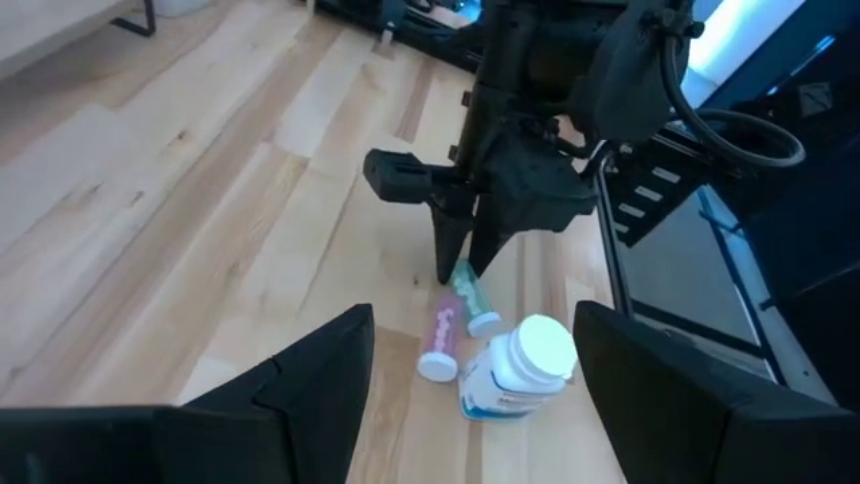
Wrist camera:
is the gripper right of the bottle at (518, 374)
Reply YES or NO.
NO
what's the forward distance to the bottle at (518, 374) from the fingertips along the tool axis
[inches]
4.7 inches
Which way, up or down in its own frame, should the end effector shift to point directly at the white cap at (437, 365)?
down
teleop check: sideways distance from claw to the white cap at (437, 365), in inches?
0.3 inches to the left
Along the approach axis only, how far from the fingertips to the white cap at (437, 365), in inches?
6.1 inches
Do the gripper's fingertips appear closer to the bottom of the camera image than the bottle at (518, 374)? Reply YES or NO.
NO
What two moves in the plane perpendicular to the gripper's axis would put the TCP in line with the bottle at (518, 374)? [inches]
1.5 inches to the right; 4.0 inches down
